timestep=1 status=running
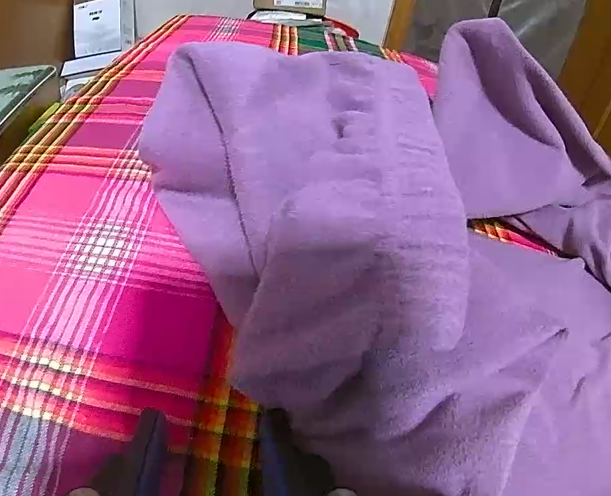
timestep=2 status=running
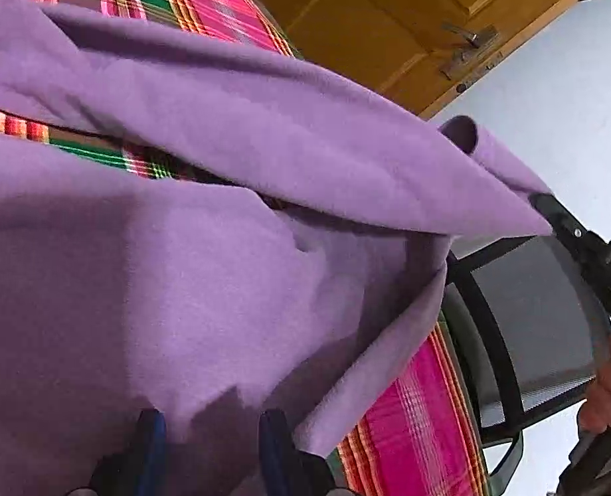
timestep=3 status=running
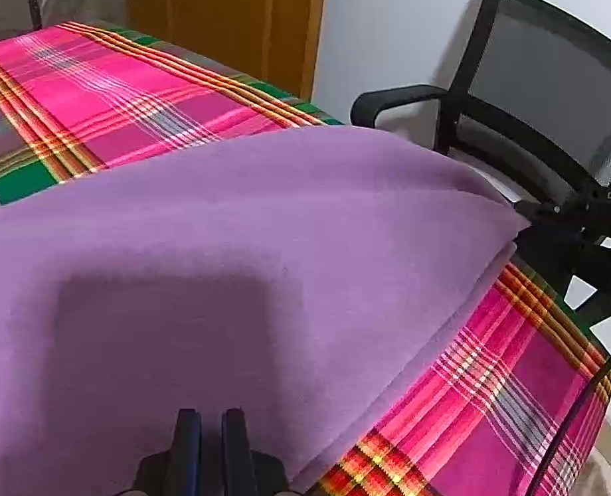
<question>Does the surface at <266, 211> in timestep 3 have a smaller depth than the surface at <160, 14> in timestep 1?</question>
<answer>yes</answer>
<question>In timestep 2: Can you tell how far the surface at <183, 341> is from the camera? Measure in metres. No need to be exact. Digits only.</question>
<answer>0.14</answer>
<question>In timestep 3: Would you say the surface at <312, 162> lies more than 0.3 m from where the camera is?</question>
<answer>no</answer>
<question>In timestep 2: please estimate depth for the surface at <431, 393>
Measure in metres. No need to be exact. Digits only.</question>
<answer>0.26</answer>
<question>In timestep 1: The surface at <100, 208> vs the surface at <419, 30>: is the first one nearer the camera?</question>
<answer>yes</answer>
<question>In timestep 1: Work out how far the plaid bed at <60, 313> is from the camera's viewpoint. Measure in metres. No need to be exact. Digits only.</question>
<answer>0.13</answer>
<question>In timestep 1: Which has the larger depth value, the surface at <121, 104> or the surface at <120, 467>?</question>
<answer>surface at <121, 104></answer>
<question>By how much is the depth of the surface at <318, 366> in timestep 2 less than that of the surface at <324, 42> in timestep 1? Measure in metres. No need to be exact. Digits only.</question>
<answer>0.30</answer>
